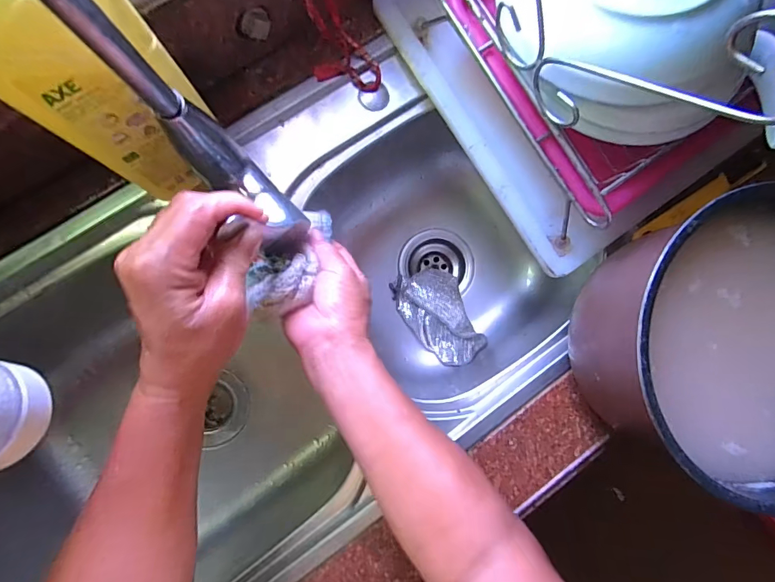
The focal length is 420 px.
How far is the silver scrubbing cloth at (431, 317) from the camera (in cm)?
57.6
